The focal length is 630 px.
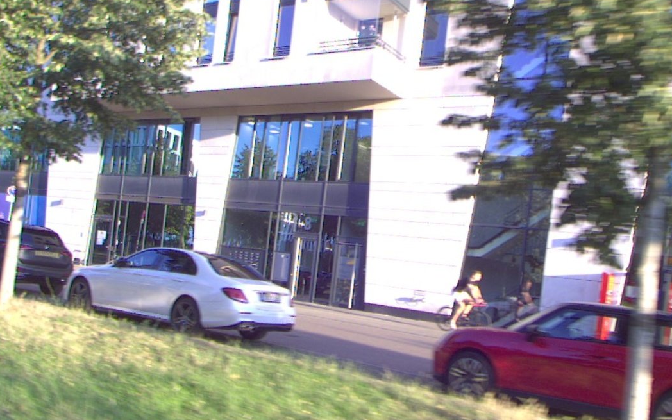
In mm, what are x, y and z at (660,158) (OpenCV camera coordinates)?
(2703, -420, 5153)

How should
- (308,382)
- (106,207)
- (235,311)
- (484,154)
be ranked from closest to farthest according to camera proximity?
1. (484,154)
2. (308,382)
3. (235,311)
4. (106,207)

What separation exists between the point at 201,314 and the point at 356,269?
1261 centimetres

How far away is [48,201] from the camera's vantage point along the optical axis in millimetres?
34369

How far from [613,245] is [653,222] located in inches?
26.4

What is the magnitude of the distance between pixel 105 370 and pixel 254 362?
1.80 metres

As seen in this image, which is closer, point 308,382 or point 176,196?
point 308,382

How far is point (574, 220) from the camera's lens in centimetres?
550

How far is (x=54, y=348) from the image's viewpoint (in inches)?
298

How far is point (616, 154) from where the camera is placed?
18.8ft

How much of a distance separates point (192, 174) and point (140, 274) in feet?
57.9

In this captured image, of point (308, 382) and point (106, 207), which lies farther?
point (106, 207)

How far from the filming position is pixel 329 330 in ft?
50.4

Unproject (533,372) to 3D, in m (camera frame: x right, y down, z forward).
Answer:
(2.39, 1.89, 7.35)

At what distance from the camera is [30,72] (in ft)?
35.8

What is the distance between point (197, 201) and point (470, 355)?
21423mm

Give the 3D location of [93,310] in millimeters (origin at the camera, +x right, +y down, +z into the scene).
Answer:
(-4604, 1875, 12347)

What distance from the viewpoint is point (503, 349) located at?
760 cm

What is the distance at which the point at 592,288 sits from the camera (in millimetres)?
17625

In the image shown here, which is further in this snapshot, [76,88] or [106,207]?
[106,207]

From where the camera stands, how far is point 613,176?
5.95 meters

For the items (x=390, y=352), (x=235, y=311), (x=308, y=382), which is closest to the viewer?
(x=308, y=382)

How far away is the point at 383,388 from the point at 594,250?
2.75m
